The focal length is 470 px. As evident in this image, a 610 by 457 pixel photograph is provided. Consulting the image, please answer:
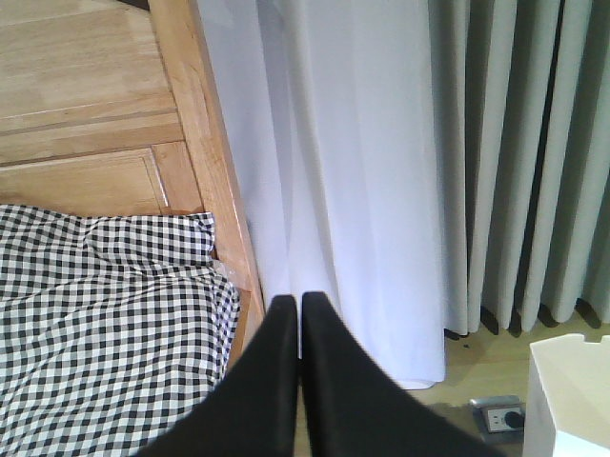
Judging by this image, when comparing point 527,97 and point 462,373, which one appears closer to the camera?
point 527,97

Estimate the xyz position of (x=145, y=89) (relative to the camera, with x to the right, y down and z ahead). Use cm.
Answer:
(-25.5, -20.4, 81.0)

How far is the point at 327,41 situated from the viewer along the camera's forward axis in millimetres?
854

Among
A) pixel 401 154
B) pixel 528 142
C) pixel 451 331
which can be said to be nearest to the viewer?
pixel 401 154

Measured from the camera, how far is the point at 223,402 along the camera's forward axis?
7.2cm

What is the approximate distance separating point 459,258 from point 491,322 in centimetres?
31.5

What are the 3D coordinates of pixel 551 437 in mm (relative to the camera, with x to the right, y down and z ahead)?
(326, 290, 605)

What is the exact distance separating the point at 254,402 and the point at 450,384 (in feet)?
4.225

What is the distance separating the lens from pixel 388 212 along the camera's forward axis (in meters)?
0.997

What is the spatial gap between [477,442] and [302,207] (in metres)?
0.947

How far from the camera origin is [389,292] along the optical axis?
106.3 centimetres

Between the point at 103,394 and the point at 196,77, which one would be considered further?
the point at 196,77

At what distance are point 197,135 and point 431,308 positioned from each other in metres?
0.642

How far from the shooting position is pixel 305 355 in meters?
0.098

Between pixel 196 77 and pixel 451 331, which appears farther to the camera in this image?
pixel 451 331

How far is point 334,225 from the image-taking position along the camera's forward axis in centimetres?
96.6

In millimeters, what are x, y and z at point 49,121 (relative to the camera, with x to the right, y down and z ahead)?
(-432, -155, 839)

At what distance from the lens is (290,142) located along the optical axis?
968 millimetres

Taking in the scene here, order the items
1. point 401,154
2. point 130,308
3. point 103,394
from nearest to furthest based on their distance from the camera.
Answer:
point 103,394, point 130,308, point 401,154

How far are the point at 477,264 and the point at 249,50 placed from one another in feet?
2.484

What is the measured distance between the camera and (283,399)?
73mm

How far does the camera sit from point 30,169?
2.892ft

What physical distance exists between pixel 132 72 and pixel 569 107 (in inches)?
33.88
